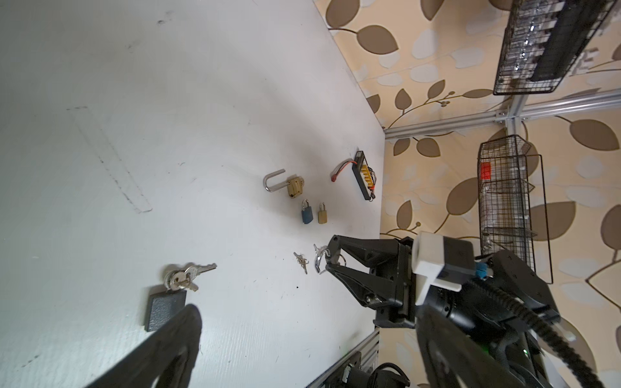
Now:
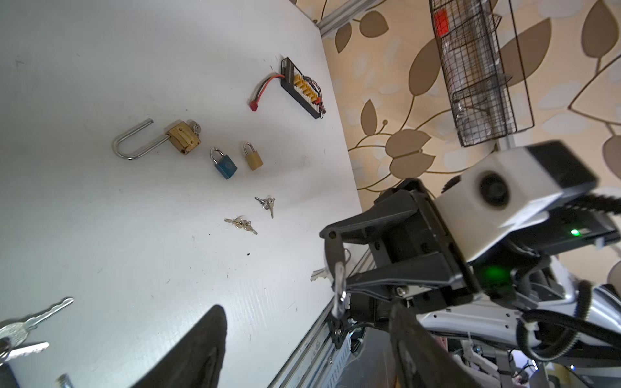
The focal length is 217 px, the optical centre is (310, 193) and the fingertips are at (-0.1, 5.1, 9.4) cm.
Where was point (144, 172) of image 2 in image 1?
[270, 201]
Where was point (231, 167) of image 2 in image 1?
[309, 217]
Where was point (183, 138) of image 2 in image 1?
[296, 187]
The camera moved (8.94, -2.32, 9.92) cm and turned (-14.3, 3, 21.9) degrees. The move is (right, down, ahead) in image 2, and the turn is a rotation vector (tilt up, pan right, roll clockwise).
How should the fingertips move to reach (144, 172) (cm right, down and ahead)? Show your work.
Same point in image 1: (270, 201)
Lens distortion: small
With the camera's turn undone = (270, 201) rotated by (14.3, -3, -21.9) degrees = (253, 164)
Disparity in x = 253 - 144 = 109 px
Pixels from centre = 253 - 310 = -57 px
Depth = (focal length * move right - pixels from centre * move ahead) / disparity = (217 * 8.94 - (-57) * 9.92) / 109 = (1939.98 - (-565.44)) / 109 = 2505.42 / 109 = 23.0 cm
Right of the camera = (x - centre x) * depth / focal length = (144 - 310) * 23.0 / 217 = -17.6 cm
Down from the camera = (y - centre y) * depth / focal length = (172 - 193) * 23.0 / 217 = -2.2 cm
From the fingertips = (right, down, depth) - fingertips = (-17.6, -2.2, 23.0) - (-0.1, 5.1, 9.4) = (-17.5, -7.3, 13.6) cm
Between the fingers? no
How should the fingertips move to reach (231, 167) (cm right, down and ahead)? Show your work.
Same point in image 1: (309, 217)
Lens distortion: small
With the camera's turn undone = (309, 217) rotated by (14.3, -3, -21.9) degrees = (297, 165)
Disparity in x = 297 - 231 = 66 px
Pixels from centre = 297 - 310 = -13 px
Depth = (focal length * move right - pixels from centre * move ahead) / disparity = (217 * 8.94 - (-13) * 9.92) / 66 = (1939.98 - (-128.96)) / 66 = 2068.94 / 66 = 31.3 cm
Right of the camera ~ -11.5 cm
Down from the camera ~ -3.5 cm
From the fingertips = (right, down, depth) - fingertips = (-11.5, -3.5, 31.3) - (-0.1, 5.1, 9.4) = (-11.4, -8.6, 21.9) cm
Between the fingers? no
